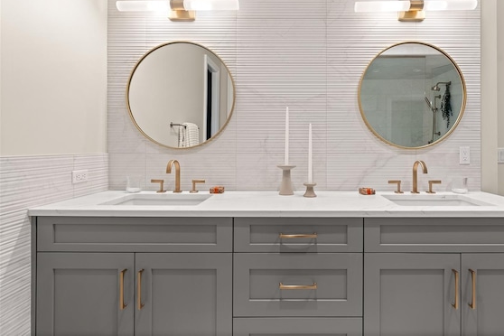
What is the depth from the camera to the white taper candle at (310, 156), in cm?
184.1
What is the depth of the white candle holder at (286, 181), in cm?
191.2
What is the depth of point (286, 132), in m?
1.877
